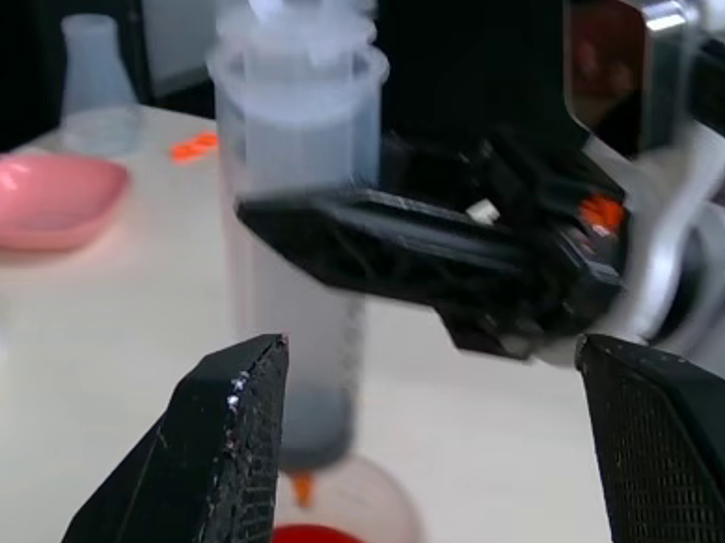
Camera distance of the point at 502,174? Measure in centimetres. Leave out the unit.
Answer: 20.2
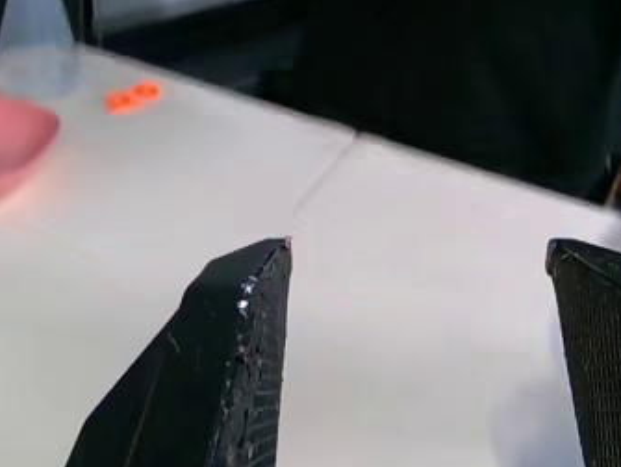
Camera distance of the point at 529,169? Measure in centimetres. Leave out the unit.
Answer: 82.6
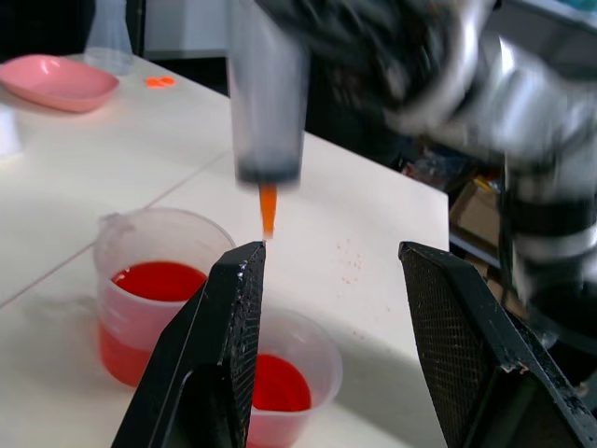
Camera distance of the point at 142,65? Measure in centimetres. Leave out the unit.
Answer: 75.4
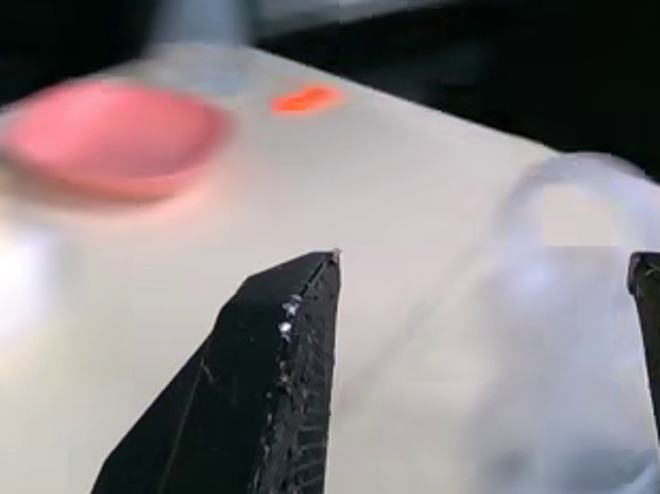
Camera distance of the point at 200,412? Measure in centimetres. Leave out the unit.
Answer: 7.0
